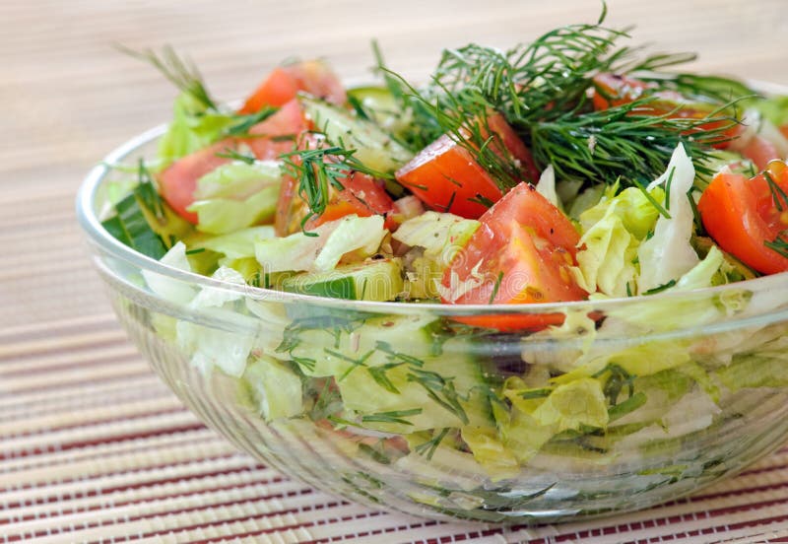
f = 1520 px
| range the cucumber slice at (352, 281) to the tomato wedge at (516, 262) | 4.4 cm. |
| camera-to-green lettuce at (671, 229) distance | 39.9 cm. |
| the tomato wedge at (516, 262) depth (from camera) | 38.8 cm. |
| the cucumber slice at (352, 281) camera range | 40.0 cm. |
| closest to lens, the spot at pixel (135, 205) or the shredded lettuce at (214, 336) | The shredded lettuce at (214, 336). |
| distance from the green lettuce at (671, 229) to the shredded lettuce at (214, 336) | 12.5 cm. |
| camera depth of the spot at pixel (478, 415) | 38.5 cm. |
